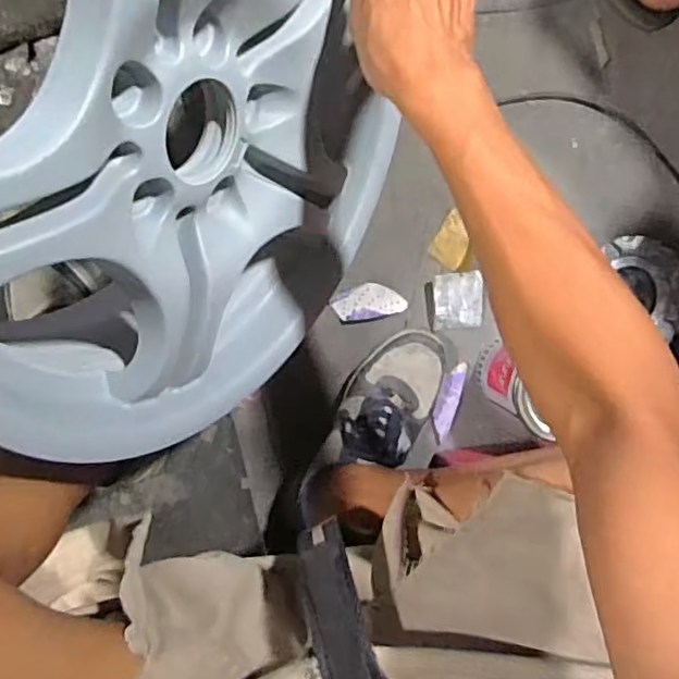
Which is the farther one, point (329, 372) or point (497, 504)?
point (329, 372)

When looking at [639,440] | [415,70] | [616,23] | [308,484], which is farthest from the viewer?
[616,23]

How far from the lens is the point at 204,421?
516mm

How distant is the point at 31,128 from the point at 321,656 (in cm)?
36.2

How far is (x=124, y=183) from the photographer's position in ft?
1.288

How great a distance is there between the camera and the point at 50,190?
14.19 inches

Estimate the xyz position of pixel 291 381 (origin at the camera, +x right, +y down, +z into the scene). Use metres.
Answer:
(-0.057, 0.049, 0.745)

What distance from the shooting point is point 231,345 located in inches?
22.24

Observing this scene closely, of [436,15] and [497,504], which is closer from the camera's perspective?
[436,15]

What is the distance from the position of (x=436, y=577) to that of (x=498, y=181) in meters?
0.294

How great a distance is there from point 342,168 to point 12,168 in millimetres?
345

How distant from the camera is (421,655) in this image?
0.431 metres

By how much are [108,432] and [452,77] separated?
1.064ft

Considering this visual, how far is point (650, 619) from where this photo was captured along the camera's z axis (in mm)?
255

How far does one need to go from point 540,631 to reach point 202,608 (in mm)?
245

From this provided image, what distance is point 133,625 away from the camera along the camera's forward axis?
0.424 metres

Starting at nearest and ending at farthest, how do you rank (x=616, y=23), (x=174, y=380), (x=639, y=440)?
(x=639, y=440) → (x=174, y=380) → (x=616, y=23)

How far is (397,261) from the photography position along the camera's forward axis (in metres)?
0.741

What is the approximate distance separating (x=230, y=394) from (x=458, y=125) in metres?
0.294

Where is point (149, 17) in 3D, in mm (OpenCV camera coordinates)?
(-103, -175, 345)

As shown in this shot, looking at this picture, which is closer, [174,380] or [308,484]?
[174,380]

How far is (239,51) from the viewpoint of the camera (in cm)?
43.2

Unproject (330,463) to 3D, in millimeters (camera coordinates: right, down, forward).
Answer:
(-10, 129, 666)
